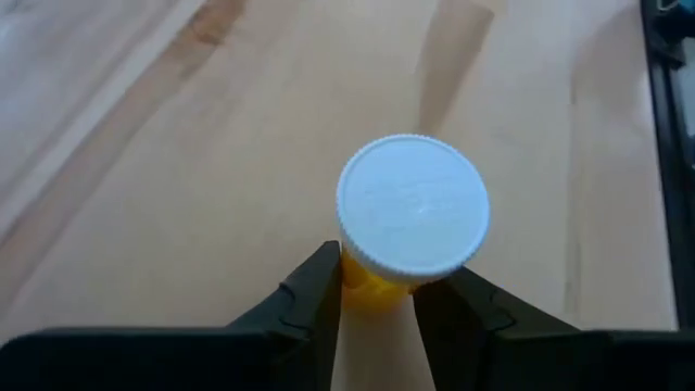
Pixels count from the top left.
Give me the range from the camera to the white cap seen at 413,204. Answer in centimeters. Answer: 7 cm.
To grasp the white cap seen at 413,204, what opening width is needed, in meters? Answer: 0.03 m.
